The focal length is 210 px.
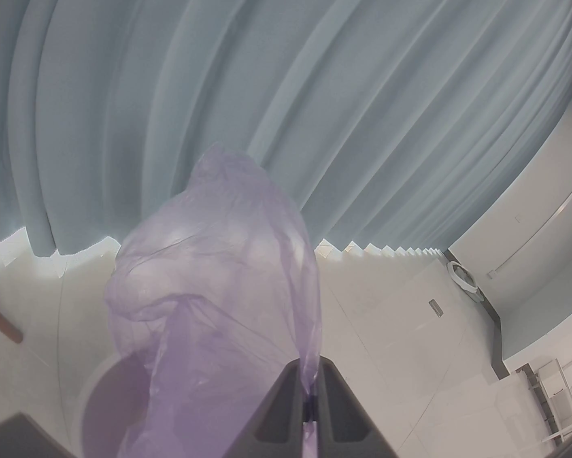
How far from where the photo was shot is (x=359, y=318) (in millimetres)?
678

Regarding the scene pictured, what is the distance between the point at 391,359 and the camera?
590 millimetres

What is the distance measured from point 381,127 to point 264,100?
0.354 meters

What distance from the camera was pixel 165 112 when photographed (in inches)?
11.29

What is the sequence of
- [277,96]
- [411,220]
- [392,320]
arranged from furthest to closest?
1. [411,220]
2. [392,320]
3. [277,96]

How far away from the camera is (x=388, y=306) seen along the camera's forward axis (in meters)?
0.805

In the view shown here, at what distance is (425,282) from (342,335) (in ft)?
3.130

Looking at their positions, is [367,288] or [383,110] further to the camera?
[367,288]

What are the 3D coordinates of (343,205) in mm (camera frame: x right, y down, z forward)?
(184, -79, 658)

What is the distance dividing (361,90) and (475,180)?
3.902 feet

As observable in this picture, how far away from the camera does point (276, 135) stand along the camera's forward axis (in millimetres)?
493

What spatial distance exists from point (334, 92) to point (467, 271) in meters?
2.263

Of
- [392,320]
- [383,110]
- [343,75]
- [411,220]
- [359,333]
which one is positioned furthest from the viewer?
[411,220]

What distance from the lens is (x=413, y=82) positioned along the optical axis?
0.447 m

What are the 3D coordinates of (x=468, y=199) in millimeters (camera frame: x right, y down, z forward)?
(1271, -246, 1150)

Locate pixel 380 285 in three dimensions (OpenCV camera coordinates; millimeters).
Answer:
(447, 262, 901)

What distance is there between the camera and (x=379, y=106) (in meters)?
0.503

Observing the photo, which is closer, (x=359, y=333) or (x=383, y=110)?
(x=383, y=110)

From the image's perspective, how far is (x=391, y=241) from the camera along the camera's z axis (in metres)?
1.121

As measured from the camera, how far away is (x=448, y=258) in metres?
1.869

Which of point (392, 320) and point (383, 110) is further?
point (392, 320)

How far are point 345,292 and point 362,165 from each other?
466 mm

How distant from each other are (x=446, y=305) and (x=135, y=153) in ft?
5.401
